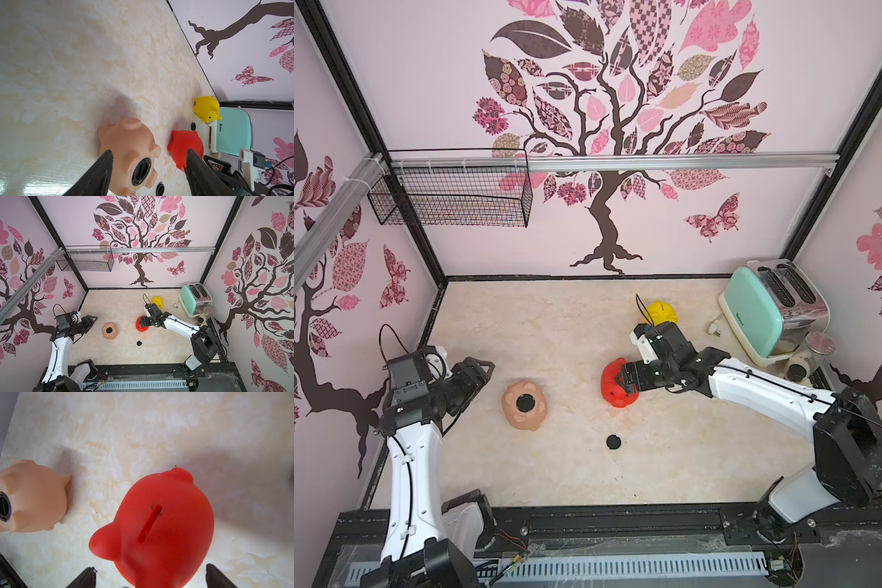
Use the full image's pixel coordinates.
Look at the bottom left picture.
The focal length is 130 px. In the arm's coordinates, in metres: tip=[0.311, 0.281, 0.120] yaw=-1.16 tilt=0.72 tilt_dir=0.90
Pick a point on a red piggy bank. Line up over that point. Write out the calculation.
Red piggy bank: at (162, 532)
Going straight down, the gripper lands at: (179, 547)
Error right in the image ≈ 0.008 m, ignoring height (the point only appears left of the landing spot because of the viewpoint)
Error up in the image ≈ 0.027 m
Image right, in the arm's axes = (cos(yaw), sin(yaw)) = (cos(-1.16), sin(-1.16)) = (0.399, -0.917)
Image up, in the arm's axes = (-sin(yaw), cos(yaw)) = (0.917, 0.399)
Move = error right × image right + error up × image up = 0.008 × (0.399, -0.917) + 0.027 × (0.917, 0.399) = (0.028, 0.003) m
New position = tip + move = (0.311, 0.281) + (0.028, 0.003) = (0.339, 0.284) m
Distance to move = √(0.028² + 0.003²) = 0.028 m
Lined up already (within 0.02 m)? 0.028 ≥ 0.02, so no
